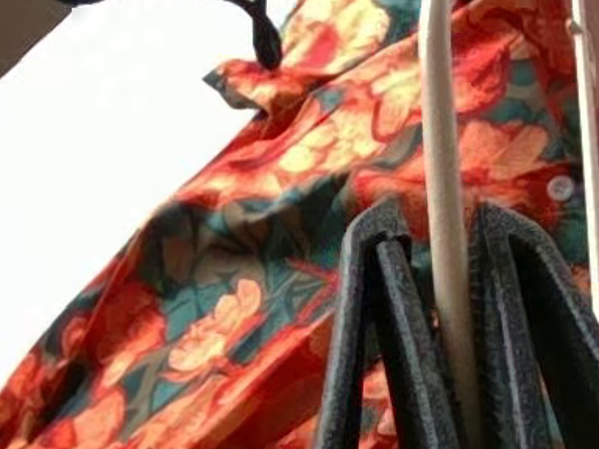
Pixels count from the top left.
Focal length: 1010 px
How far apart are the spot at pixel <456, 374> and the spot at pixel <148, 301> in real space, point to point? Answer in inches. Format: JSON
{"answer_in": 20.2}

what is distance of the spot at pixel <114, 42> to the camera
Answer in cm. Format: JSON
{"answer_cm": 83.2}

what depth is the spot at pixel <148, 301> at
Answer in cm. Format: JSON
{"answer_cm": 59.8}

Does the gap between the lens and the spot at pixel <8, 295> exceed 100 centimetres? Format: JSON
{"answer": false}

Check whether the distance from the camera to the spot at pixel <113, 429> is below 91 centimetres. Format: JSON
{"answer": true}

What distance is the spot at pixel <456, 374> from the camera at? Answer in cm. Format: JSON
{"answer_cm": 9.5}

